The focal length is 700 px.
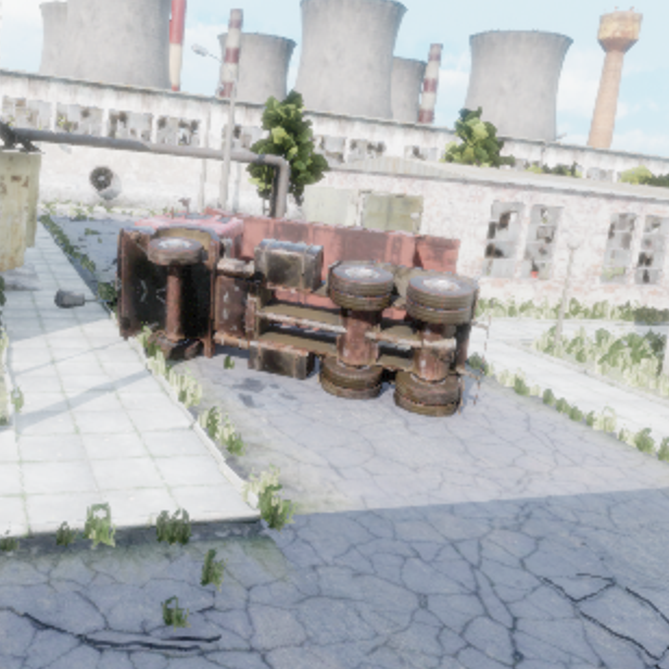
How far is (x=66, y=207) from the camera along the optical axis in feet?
166

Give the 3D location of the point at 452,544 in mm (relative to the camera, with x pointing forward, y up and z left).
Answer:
(10040, -2707, -1454)

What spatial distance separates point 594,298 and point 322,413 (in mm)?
22127

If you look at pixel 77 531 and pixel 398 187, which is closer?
pixel 77 531

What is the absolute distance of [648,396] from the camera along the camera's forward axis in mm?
18982

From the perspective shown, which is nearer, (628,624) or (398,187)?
(628,624)

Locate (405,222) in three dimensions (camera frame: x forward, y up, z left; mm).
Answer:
(31689, 5122, -2940)

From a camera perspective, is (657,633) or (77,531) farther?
(657,633)

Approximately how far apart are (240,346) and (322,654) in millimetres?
9641

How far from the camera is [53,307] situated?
19243mm

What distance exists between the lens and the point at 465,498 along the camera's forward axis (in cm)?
1151

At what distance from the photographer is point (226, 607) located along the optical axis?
25.3 ft

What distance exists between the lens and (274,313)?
15.8 metres

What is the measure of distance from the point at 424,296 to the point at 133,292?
7.03m

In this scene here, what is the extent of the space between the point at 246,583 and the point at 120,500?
2302mm

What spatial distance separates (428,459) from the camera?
1279 centimetres

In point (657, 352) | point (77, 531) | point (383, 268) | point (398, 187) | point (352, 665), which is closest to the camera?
point (352, 665)

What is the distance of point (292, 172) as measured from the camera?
42096 mm

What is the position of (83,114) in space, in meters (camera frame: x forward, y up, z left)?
(67.27, 23.08, 26.18)

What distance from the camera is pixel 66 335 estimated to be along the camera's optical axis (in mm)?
16641

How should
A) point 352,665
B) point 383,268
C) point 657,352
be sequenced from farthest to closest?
1. point 657,352
2. point 383,268
3. point 352,665

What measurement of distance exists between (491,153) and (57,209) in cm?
3049

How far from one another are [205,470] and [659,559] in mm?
6272
